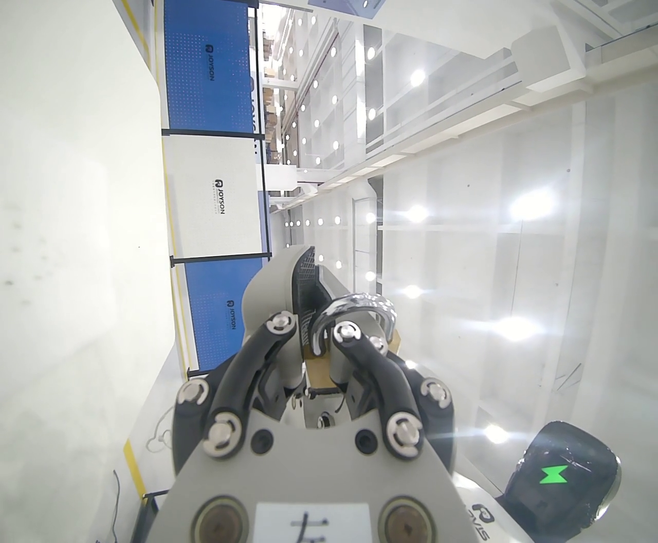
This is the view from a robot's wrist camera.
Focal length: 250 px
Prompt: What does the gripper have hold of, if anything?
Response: A brass padlock with a silver shackle

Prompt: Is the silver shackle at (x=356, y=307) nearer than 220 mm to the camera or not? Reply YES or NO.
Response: YES.

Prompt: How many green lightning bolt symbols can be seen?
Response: There is one green lightning bolt symbol.

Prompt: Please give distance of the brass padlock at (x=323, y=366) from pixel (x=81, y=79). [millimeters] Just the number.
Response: 392

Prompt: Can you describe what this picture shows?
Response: A robot gripper holds a metal object with a shiny curved loop in a large, brightly lit indoor space, with blue and white panels off to one side.

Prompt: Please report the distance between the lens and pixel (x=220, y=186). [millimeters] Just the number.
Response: 2063

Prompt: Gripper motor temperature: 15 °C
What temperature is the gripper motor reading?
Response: The gripper motor is reading 15 °C.

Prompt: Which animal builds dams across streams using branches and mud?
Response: The beaver

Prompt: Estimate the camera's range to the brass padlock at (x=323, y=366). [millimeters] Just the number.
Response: 142

